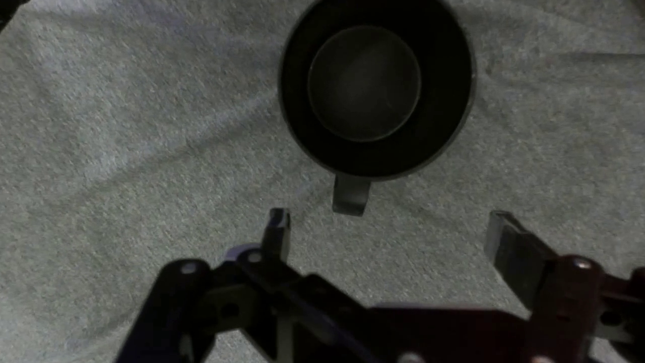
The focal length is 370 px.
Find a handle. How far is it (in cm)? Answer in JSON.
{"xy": [350, 195], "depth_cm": 17.8}
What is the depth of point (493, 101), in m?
0.246
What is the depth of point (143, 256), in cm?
29.3
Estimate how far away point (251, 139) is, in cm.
26.4
